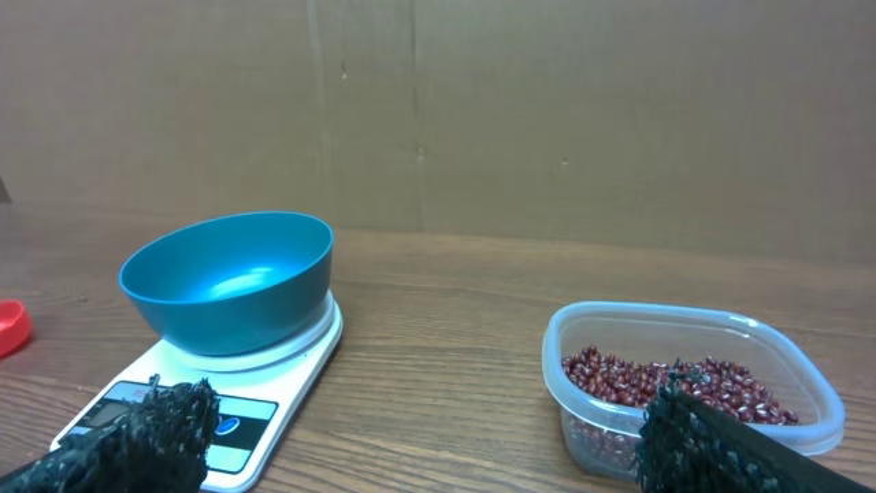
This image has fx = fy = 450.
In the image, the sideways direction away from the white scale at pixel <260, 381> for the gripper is right.
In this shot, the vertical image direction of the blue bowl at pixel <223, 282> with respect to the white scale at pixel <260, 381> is up.
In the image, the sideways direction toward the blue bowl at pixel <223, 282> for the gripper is left.
